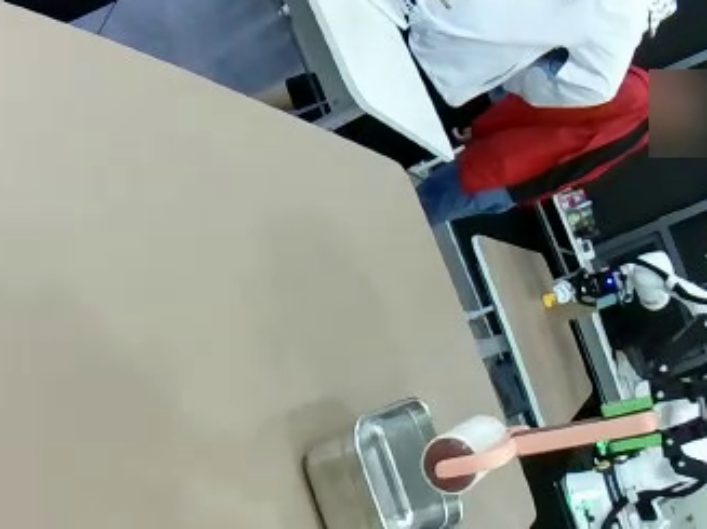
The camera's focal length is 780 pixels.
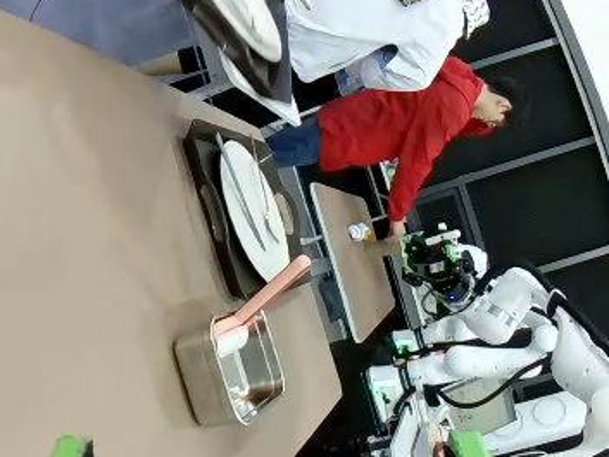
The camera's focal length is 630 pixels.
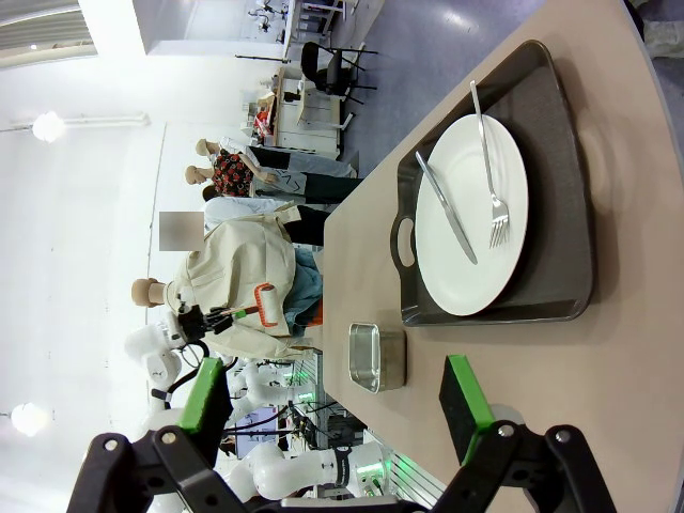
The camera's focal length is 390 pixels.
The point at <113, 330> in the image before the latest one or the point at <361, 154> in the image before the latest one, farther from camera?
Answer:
Looks like the point at <361, 154> in the image before the latest one.
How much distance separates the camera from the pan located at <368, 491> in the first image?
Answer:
The pan located at <368, 491> in the first image sits about 55.5 cm away.
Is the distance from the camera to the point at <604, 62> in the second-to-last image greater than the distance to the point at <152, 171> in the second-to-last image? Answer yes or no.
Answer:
yes
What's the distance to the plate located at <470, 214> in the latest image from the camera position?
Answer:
That's 48.2 cm.
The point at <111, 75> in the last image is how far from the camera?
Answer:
The point at <111, 75> in the last image sits about 372.4 cm away.
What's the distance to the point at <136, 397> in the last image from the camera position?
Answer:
400.4 cm.
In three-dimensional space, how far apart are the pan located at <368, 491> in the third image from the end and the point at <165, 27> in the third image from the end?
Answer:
I'd say 220.6 cm.
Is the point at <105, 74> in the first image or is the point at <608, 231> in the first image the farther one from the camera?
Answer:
I think the point at <608, 231> in the first image.
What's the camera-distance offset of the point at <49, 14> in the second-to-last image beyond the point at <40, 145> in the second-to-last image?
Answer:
149.8 cm more distance.
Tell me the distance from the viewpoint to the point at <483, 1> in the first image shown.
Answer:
Close to 192.6 cm.
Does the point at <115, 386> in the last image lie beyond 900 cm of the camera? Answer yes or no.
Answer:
no
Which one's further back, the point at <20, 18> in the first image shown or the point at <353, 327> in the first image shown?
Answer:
The point at <353, 327> in the first image shown, it's more distant.
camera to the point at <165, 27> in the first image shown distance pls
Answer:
244.8 cm, roughly.
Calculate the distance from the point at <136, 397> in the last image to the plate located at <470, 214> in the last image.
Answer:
roughly 471.5 cm
